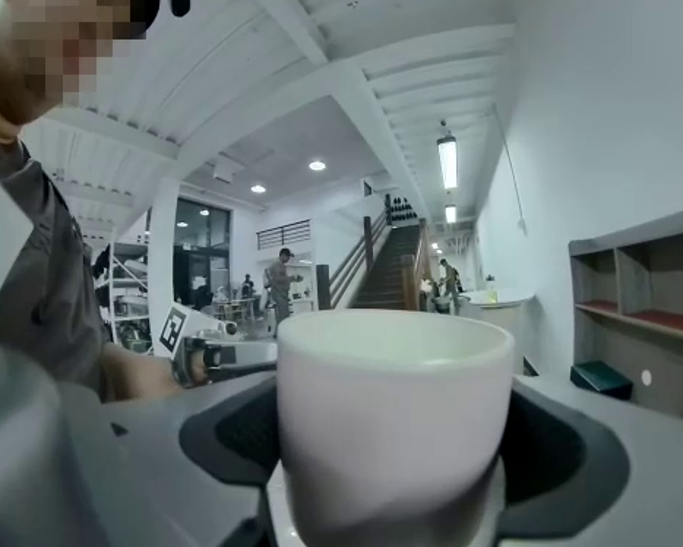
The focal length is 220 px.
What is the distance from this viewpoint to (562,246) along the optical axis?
837 millimetres

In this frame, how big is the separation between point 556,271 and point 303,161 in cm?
771.0

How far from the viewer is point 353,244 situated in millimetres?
4765

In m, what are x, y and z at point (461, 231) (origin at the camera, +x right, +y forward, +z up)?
(3.446, 5.674, 1.226)

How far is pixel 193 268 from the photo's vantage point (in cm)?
784.3

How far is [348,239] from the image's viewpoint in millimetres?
4601

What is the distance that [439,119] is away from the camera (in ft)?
6.102

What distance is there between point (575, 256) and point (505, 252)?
6.153 feet

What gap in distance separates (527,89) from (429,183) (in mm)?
2720

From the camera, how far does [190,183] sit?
7187 millimetres

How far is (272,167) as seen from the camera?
735.8cm

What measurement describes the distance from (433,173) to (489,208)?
3.429 feet

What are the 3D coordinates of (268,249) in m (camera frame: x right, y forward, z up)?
(-3.100, 9.327, 0.998)

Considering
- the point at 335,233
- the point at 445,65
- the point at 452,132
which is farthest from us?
the point at 335,233

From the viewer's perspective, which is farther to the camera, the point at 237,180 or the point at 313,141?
the point at 237,180

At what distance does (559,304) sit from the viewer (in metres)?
0.923

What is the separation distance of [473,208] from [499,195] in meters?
2.898

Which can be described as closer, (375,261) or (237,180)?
(375,261)

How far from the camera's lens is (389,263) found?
4.935 m

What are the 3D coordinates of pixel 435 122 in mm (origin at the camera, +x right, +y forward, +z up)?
(936, 1917, 1642)

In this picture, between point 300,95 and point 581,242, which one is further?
point 300,95

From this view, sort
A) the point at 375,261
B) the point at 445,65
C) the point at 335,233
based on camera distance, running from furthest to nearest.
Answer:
the point at 375,261 → the point at 335,233 → the point at 445,65

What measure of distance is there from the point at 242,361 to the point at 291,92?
1.833 metres
